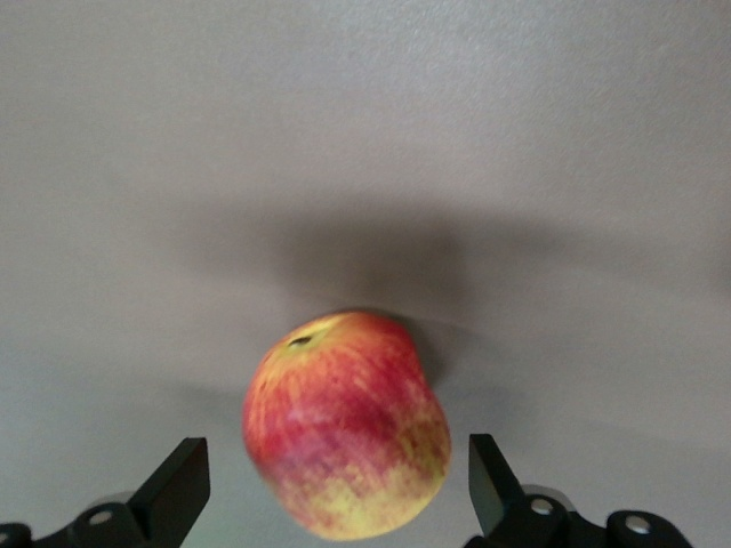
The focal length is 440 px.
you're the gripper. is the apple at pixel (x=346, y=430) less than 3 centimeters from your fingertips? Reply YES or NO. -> NO
